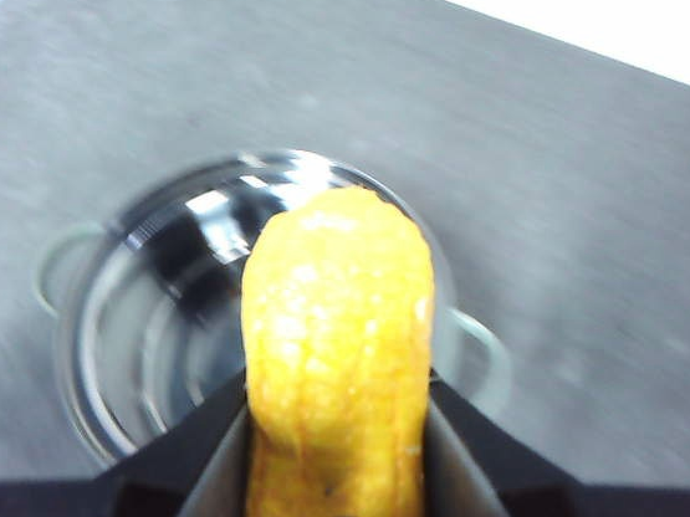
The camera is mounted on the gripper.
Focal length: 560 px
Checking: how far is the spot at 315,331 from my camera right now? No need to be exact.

4 in

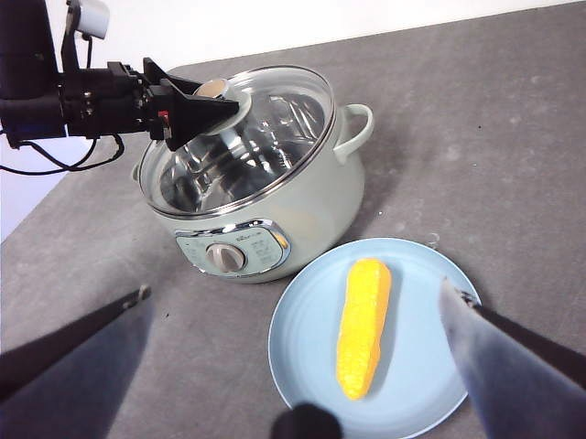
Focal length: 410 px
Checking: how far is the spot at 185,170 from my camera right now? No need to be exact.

20 in

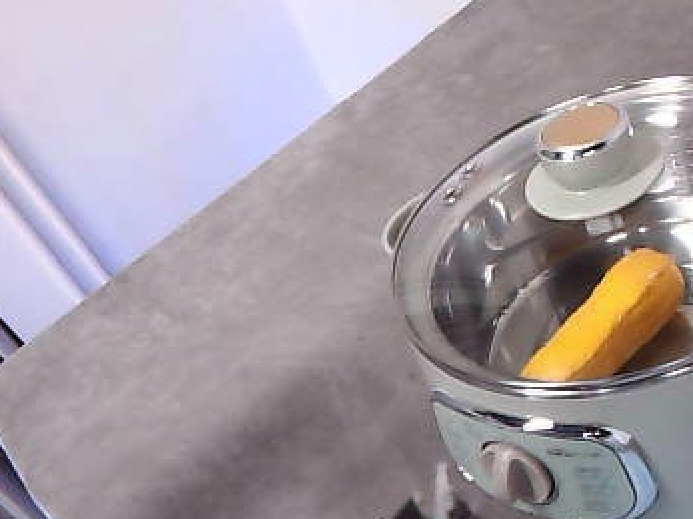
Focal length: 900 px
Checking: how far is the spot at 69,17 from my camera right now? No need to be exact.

58 in

